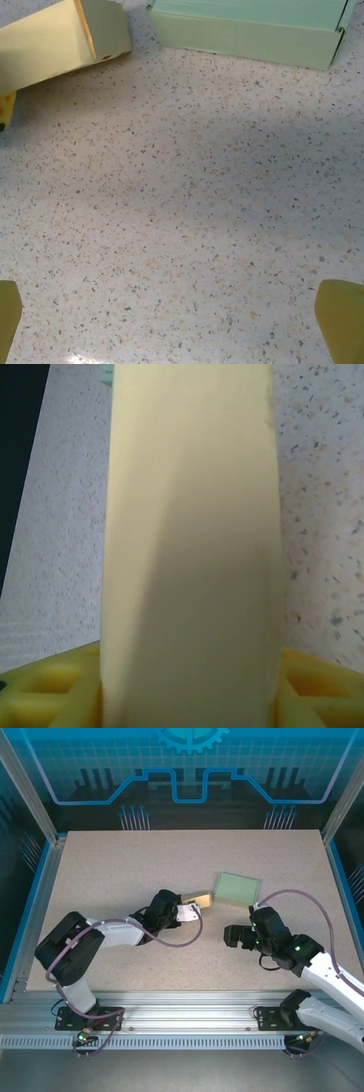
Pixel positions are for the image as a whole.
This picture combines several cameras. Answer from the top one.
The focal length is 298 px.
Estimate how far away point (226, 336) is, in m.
0.210
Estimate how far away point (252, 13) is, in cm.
21.2
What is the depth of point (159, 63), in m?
0.275
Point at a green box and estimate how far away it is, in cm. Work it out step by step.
Position in the image: (245, 34)
Opposite edges: (157, 34), (344, 34)
Apparent size = 344 − 157 = 187 px
Actual size ≈ 14.7 cm
Distance = focal length × actual size / apparent size = 298 × 14.7 / 187 = 23.4 cm
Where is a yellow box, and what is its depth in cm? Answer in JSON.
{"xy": [33, 48], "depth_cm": 20.3}
